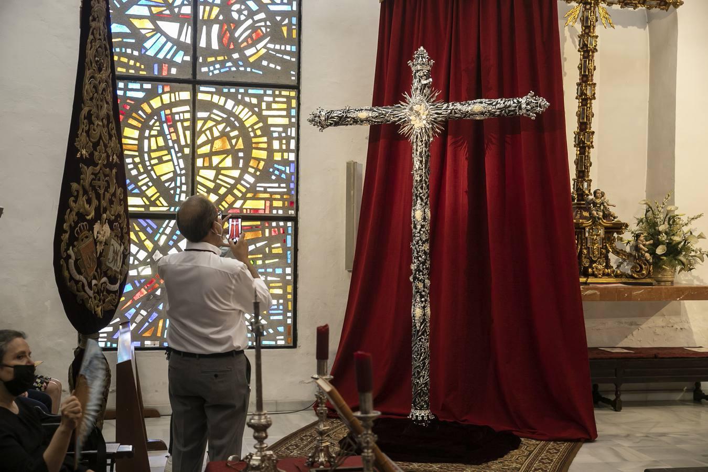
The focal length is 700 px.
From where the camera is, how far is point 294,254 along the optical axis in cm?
559

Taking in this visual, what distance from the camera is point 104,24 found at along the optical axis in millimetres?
3189

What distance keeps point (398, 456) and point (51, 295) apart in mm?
2816

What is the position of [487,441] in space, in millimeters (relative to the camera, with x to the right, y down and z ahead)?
(846, 1297, 4453)

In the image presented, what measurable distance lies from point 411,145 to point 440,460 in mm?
2055

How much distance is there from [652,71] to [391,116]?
2.66 metres

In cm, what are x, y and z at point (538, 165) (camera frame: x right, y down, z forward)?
(133, -51, 509)

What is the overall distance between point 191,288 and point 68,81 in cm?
304

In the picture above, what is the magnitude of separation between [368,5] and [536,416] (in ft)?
11.2

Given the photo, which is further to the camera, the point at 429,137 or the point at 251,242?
the point at 251,242

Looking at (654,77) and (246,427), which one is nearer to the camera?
(246,427)

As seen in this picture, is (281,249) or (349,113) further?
(281,249)

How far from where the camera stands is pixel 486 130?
16.8ft

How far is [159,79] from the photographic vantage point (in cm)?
546

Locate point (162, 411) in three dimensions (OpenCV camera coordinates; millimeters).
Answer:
(-1428, 1314, 5266)

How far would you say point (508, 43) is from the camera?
5207 millimetres

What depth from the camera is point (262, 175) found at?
5555 mm

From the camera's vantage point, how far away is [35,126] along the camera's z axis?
5.16 meters

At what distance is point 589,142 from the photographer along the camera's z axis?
18.0ft

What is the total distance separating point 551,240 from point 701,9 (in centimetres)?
253

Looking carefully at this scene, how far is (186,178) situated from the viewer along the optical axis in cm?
548
